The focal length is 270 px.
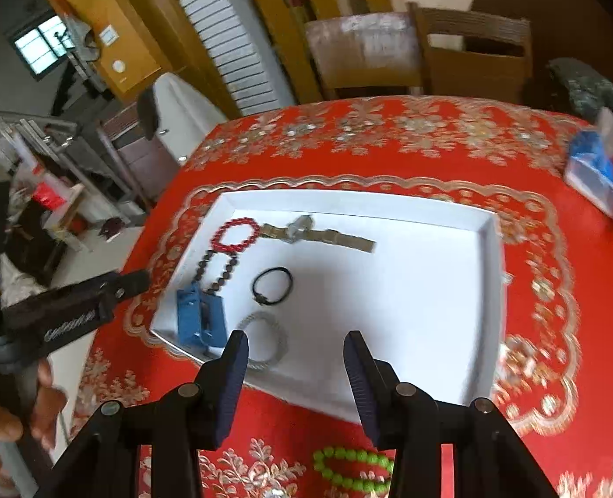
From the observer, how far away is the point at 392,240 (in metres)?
0.272

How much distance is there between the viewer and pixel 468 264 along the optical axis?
0.763ft

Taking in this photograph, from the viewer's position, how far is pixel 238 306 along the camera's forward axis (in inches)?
10.96

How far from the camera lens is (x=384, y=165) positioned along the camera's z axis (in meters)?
0.342

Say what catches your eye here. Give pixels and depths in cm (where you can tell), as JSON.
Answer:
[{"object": "black ring bracelet", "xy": [273, 286]}, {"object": "blue box", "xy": [199, 314], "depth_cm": 23.3}, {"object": "silver bangle", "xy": [265, 340]}, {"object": "metal watch", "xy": [311, 233], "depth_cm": 30.4}, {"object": "green bead bracelet", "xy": [353, 469]}, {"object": "white tray", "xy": [488, 266], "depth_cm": 21.9}]

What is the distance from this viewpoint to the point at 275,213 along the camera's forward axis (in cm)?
34.3

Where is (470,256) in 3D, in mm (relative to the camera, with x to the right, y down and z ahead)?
(165, 4, 236)

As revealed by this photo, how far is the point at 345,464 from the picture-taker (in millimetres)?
167

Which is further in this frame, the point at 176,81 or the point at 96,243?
the point at 96,243

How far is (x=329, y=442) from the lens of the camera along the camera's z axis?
182 millimetres

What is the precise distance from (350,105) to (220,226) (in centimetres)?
33.9

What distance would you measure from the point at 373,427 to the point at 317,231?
25.2 centimetres

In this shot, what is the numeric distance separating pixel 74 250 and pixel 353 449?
3.297m

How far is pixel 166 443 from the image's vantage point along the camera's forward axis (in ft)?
0.146

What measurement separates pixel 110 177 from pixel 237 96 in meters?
1.534

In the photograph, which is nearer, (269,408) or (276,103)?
(269,408)

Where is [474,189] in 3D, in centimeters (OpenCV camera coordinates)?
(20.7, -7.7, 28.1)

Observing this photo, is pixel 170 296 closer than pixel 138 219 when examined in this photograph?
Yes
